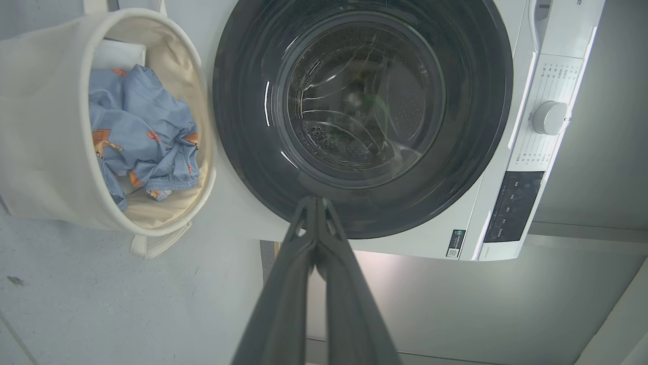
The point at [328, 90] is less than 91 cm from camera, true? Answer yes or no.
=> Yes
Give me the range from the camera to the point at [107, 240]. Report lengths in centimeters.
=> 49.6
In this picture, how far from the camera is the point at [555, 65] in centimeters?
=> 38.5
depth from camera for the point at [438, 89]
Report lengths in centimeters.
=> 42.5
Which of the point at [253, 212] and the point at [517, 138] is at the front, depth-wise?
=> point at [517, 138]
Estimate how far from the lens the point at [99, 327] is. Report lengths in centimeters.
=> 48.6
